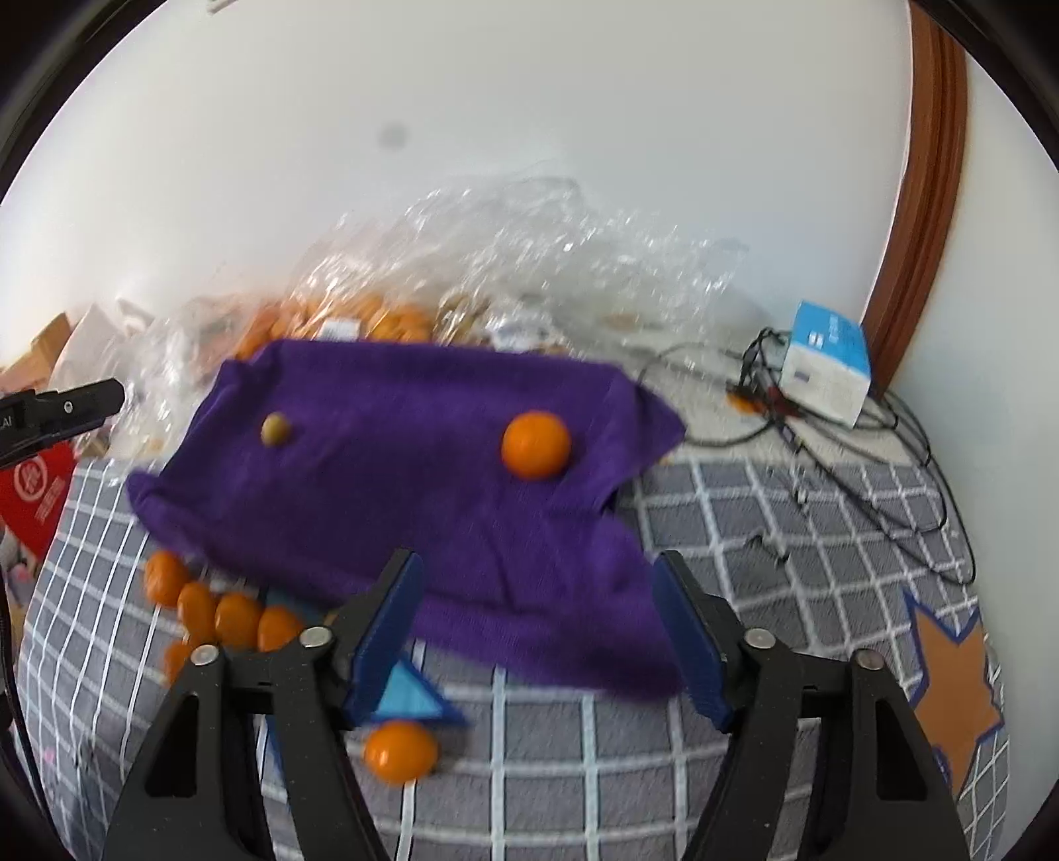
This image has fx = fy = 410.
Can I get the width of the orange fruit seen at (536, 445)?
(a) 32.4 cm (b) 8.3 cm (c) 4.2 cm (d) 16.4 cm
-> c
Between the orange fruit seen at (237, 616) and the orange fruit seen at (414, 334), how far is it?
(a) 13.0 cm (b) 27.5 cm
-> b
